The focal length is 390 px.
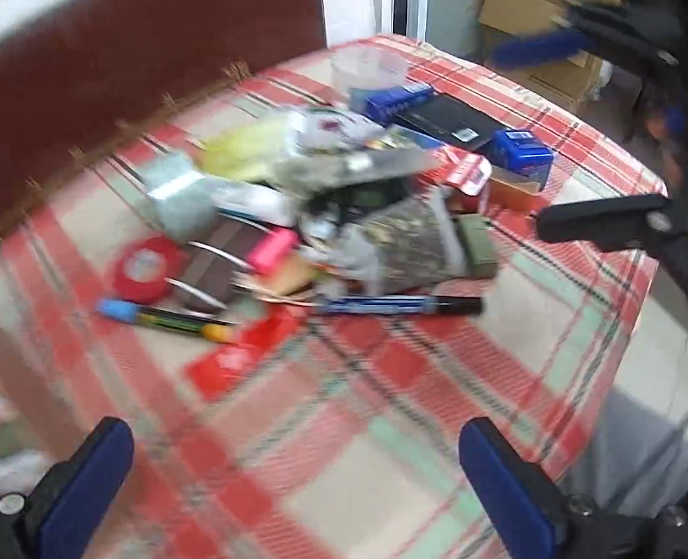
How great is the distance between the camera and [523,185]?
1.201 ft

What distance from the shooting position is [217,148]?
37.7cm

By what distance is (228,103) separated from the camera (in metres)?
0.495

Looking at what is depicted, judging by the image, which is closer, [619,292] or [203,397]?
[203,397]

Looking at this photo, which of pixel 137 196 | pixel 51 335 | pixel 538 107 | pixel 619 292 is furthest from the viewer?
pixel 538 107

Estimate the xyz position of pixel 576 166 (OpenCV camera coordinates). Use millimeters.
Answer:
(309, -152, 433)

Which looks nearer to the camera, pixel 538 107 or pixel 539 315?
pixel 539 315

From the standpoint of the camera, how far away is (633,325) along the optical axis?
0.297m

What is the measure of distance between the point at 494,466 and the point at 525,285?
0.880ft

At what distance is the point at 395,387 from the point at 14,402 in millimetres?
255

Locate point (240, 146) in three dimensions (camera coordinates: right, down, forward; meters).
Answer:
(-0.099, -0.134, 0.363)

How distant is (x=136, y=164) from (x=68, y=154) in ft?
0.350

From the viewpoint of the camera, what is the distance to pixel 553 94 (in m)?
0.982

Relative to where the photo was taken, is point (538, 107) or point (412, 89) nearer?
point (412, 89)

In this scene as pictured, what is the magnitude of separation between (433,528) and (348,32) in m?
0.831

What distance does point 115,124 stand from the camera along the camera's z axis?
17.08 inches

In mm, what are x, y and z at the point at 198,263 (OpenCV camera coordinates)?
(-117, -15, 302)

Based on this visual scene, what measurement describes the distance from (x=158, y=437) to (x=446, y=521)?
0.702 feet

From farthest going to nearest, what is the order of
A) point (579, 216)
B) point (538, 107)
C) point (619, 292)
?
point (538, 107)
point (619, 292)
point (579, 216)

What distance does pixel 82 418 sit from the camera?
0.817 ft

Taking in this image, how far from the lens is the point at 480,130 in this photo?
0.405 metres

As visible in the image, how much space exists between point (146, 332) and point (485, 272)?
29.5cm

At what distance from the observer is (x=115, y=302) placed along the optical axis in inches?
11.86
